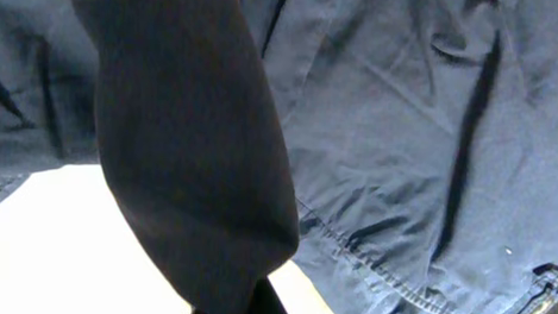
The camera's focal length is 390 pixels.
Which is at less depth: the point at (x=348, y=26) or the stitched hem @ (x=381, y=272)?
That would be the point at (x=348, y=26).

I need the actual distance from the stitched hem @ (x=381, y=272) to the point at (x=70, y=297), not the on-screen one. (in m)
Somewhere around 0.203 m.

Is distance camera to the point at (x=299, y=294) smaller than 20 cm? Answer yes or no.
No

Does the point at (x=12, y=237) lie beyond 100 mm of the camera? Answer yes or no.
Yes

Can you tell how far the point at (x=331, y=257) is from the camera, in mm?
Its depth is about 263 mm.

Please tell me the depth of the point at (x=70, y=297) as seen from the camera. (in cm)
The depth is 23.1 cm.

